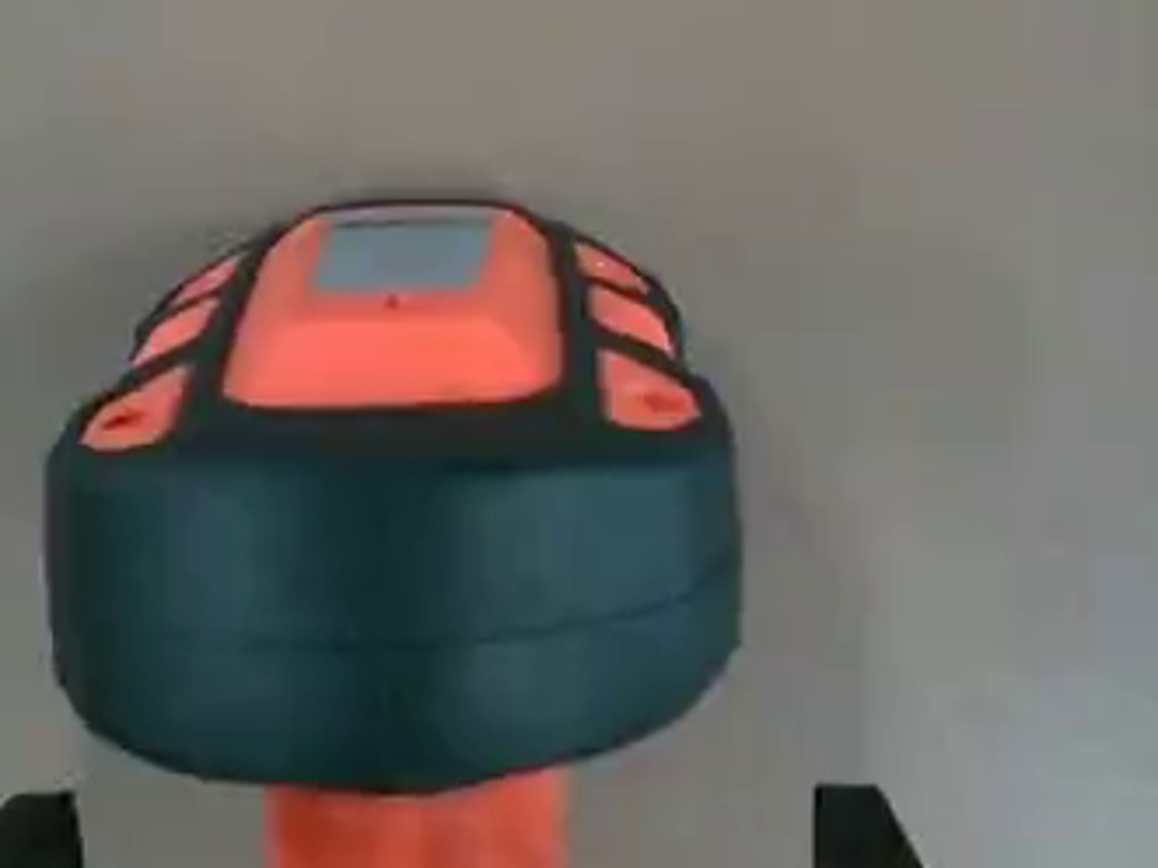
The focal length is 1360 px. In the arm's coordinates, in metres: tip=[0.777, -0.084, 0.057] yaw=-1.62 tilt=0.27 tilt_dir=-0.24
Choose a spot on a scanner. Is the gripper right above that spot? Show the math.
Scanner: pixel (393, 509)
Spot straight below the gripper: (458, 813)
Error right in the picture ≈ -0.006 m
Error up in the picture ≈ 0.034 m
Picture right, in the arm's axes = (cos(yaw), sin(yaw)) = (cos(-1.62), sin(-1.62)) = (-0.049, -0.999)
Picture up, in the arm's axes = (-sin(yaw), cos(yaw)) = (0.999, -0.049)
Move = error right × picture right + error up × picture up = -0.006 × (-0.049, -0.999) + 0.034 × (0.999, -0.049) = (0.034, 0.004) m
Goal = tip + move = (0.777, -0.084) + (0.034, 0.004) = (0.811, -0.080) m
Length of the move = √(0.034² + 0.004²) = 0.034 m
Lined up (within 0.02 m)? 0.034 ≥ 0.02, so no
